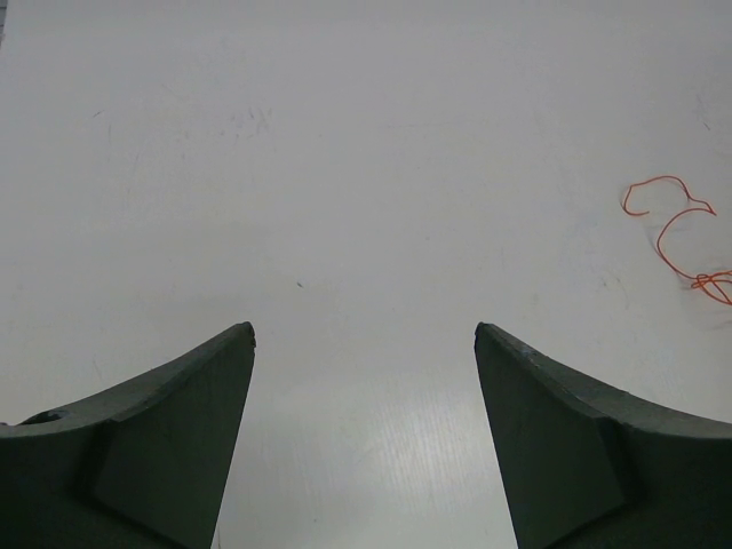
pixel [463, 205] camera distance (mm) = 465
pixel [307, 388] camera distance (mm) = 382
pixel [462, 204] camera distance (mm) = 465
pixel [267, 502] camera distance (mm) = 348
pixel [538, 213] camera distance (mm) = 470
